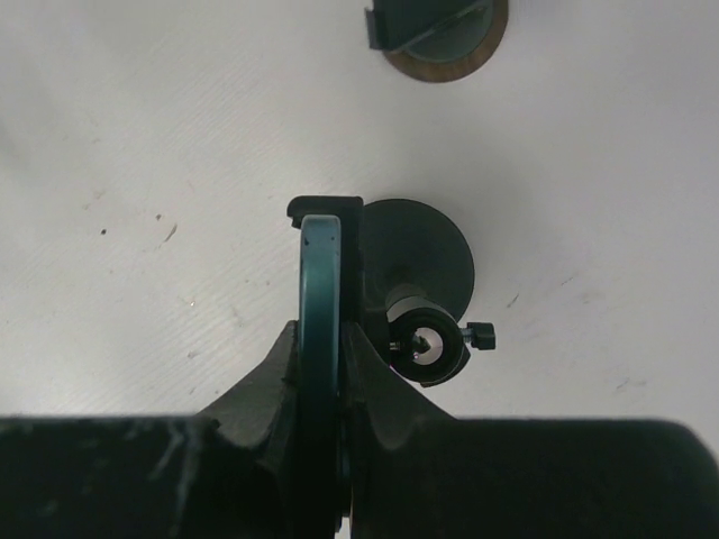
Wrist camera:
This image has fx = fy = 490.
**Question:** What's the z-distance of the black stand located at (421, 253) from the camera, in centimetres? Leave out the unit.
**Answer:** 34.8

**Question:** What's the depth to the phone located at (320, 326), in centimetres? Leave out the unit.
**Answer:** 9.2

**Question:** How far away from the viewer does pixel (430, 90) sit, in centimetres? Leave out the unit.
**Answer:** 35.4

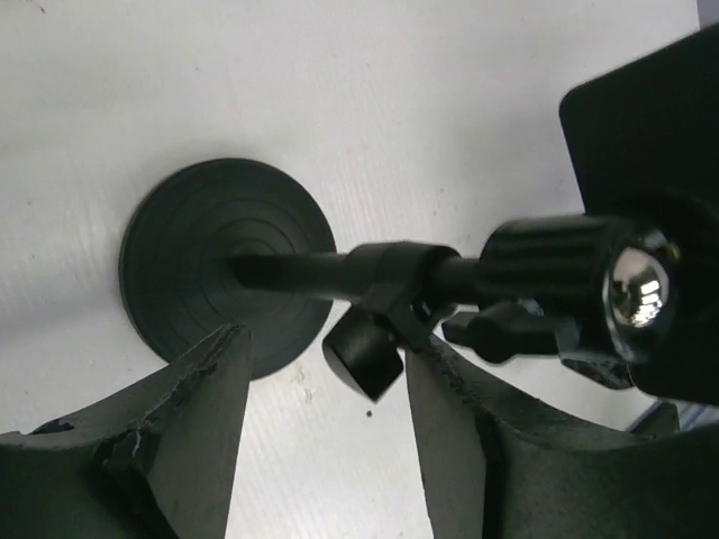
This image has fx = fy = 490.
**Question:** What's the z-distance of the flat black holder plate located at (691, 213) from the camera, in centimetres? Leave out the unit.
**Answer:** 11.1

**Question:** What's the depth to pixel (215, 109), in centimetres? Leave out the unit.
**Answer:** 24.3

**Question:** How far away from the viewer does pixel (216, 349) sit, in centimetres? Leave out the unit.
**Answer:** 11.6

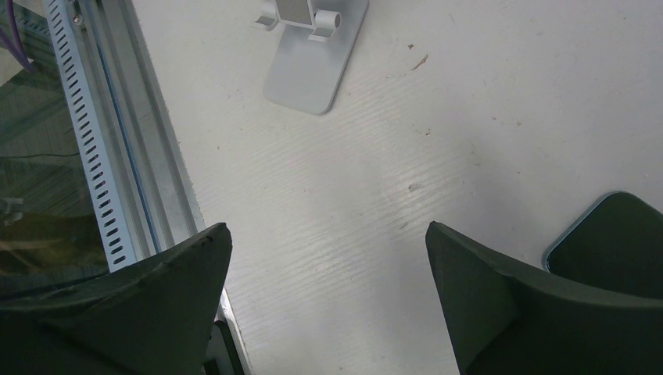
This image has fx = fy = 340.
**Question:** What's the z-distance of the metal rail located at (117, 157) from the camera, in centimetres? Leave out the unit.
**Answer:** 36.3

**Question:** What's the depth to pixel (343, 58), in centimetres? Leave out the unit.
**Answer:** 28.8

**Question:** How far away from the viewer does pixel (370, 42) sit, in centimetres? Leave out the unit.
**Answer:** 28.3

